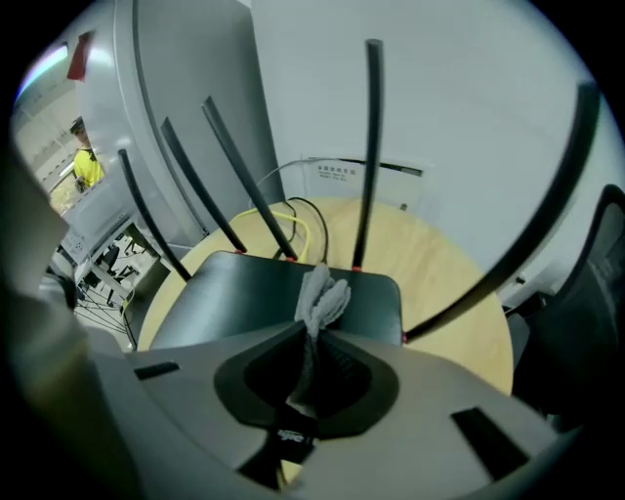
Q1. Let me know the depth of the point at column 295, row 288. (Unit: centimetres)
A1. 14.5 cm or so.

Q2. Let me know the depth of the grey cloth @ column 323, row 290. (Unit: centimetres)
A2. 11.5 cm or so.

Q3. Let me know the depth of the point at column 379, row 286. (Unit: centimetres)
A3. 13.5 cm or so.

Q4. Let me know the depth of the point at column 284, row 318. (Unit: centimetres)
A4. 12.3 cm or so.

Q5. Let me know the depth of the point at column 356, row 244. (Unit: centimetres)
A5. 14.2 cm or so.

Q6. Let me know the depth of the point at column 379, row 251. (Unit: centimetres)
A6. 22.7 cm or so.

